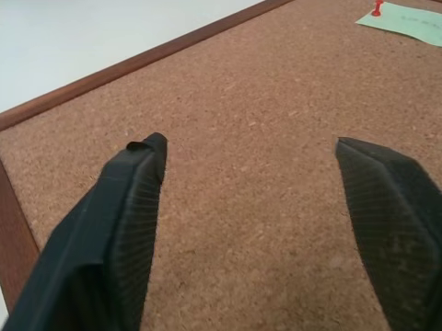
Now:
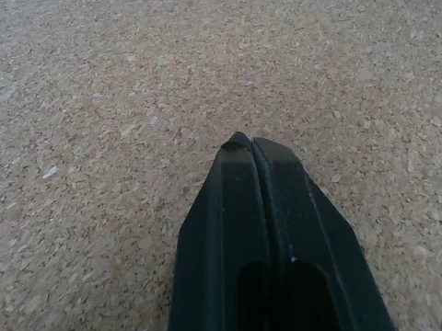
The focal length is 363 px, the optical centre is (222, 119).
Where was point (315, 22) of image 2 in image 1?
[417, 77]
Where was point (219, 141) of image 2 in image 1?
[340, 127]
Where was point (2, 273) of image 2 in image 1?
[229, 156]
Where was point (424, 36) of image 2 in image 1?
out of view
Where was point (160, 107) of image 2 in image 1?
[311, 106]
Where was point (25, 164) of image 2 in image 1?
[239, 118]
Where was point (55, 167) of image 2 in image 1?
[254, 122]
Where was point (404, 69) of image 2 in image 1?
out of view
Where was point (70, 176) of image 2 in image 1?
[261, 127]
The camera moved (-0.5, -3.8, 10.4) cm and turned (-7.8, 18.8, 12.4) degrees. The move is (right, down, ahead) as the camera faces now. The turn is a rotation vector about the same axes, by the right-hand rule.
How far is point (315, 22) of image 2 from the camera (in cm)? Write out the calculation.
Same point in image 1: (417, 77)
Lens distortion: small
Without the rotation = (417, 77) rotated by (7.8, -18.8, -12.4) degrees = (269, 7)
Parallax in x = 269 - 315 = -46 px
Pixels from centre = 269 - 222 = 47 px
Depth = (focal length · move right - pixels from centre · move ahead) / parallax = (363 · (-0.5) - 47 · 10.4) / (-46) = (-181.5 - 488.8) / (-46) = -670.3 / (-46) = 14.6 cm
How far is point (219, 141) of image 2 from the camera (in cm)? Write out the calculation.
Same point in image 1: (340, 127)
Lens distortion: small
Without the rotation = (340, 127) rotated by (7.8, -18.8, -12.4) degrees = (212, 66)
Parallax in y = 66 - 141 = -75 px
Pixels from centre = 66 - 119 = -53 px
Depth = (focal length · move down - pixels from centre · move ahead) / parallax = (363 · (-3.8) - (-53) · 10.4) / (-75) = (-1379.4 - (-551.2)) / (-75) = -828.2 / (-75) = 11.0 cm
